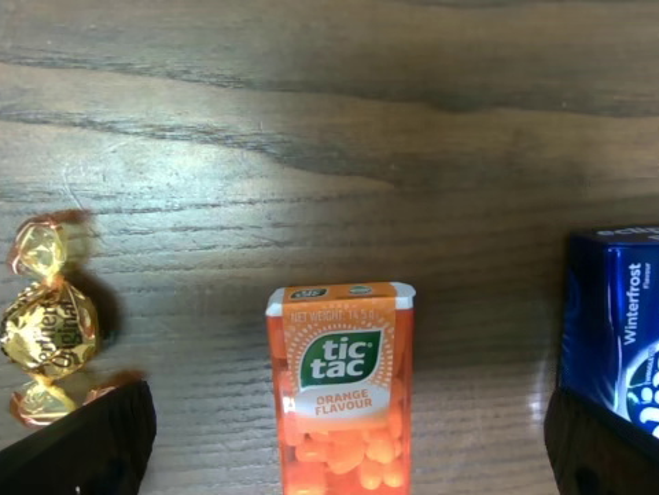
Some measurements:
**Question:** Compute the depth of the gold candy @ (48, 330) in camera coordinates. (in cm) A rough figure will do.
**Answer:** about 12cm

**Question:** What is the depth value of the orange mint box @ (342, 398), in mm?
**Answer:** about 115mm

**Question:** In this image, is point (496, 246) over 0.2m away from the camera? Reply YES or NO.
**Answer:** NO

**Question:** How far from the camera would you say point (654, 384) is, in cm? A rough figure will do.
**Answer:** about 11cm

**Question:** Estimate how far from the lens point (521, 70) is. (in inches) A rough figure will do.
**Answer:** about 5in

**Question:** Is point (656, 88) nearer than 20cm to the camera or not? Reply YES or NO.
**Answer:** YES

